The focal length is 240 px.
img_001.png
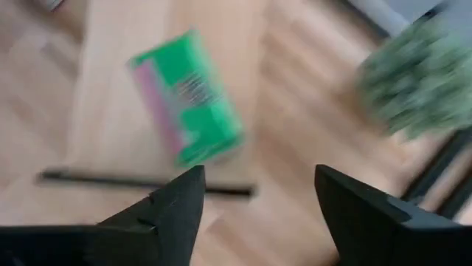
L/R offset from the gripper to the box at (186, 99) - Left 4.0 centimetres.
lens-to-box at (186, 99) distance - 13.1 centimetres.
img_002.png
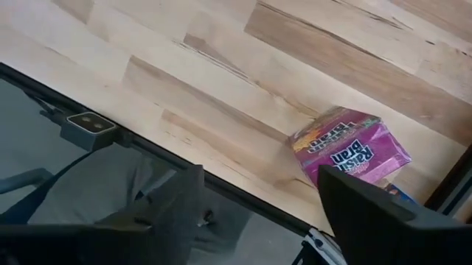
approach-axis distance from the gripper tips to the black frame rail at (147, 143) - 20.9 centimetres.
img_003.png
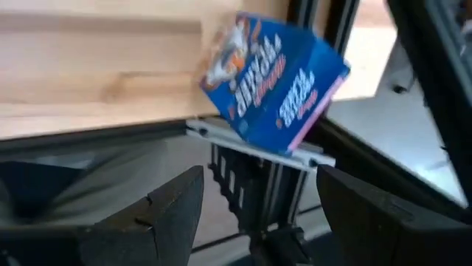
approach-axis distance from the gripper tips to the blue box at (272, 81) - 4.8 centimetres.
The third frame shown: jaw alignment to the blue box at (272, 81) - Right 0.8 centimetres / up 3.4 centimetres.
